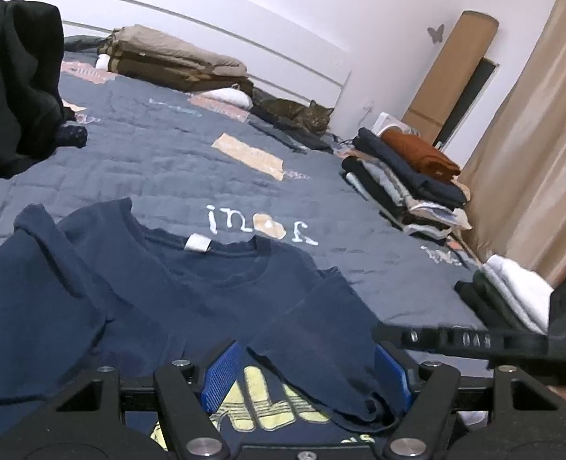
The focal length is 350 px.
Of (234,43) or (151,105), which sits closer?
(151,105)

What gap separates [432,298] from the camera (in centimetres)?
59.9

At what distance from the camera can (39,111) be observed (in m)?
0.376

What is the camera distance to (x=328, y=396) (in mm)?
283

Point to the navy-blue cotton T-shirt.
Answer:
(121, 291)

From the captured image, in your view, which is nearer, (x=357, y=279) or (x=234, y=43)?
(x=357, y=279)

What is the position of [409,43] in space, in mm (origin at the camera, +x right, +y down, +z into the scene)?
(798, -1250, 1958)

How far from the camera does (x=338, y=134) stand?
7.025 ft

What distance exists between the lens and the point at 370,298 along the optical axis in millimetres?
506

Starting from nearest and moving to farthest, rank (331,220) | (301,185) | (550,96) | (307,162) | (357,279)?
(357,279), (331,220), (301,185), (307,162), (550,96)

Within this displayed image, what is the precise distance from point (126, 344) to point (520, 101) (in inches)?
82.08

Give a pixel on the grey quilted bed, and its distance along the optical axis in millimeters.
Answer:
(168, 160), 612 millimeters

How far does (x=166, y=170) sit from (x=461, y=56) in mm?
2070

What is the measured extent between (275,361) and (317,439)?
8.2 cm

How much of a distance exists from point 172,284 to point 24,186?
242 mm

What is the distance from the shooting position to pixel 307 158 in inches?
45.44

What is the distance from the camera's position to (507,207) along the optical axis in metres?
1.516

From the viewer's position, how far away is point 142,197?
0.456 meters

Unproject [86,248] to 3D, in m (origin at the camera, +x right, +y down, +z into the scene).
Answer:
(-0.186, 0.013, 0.292)
